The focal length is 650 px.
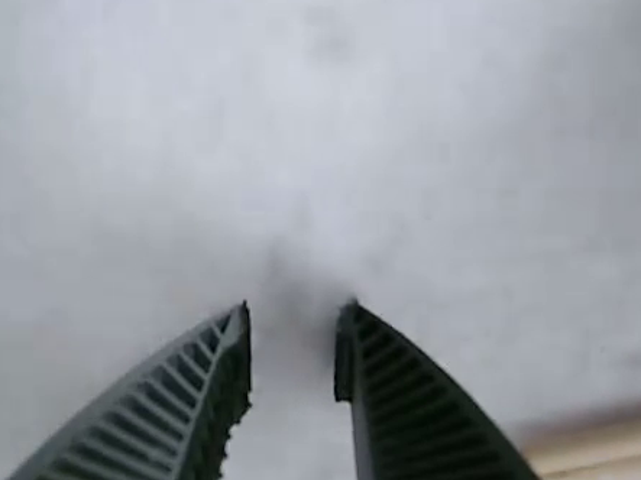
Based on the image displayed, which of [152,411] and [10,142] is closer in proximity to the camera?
[152,411]

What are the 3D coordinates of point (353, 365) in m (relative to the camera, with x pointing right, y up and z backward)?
(0.006, -0.022, -0.117)

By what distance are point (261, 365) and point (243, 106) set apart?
59 millimetres

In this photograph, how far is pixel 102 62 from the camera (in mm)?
135

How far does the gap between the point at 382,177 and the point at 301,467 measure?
0.234ft

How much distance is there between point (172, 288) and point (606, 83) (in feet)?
0.33

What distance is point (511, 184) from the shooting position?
5.37 inches

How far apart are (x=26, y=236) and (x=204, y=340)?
54 mm

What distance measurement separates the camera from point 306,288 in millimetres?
145

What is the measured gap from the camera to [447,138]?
135 mm

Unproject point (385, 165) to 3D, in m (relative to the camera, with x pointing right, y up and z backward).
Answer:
(0.014, 0.016, -0.137)

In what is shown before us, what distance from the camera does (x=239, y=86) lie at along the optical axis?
135 mm

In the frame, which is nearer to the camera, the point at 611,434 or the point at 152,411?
the point at 152,411

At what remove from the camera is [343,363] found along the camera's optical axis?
0.411 feet

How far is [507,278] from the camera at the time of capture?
0.14 meters

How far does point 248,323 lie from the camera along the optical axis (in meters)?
0.13

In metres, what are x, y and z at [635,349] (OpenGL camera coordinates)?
(0.066, -0.023, -0.143)

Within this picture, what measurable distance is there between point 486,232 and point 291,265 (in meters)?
0.04

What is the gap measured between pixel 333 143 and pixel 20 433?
4.02 inches

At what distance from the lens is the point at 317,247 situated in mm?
142
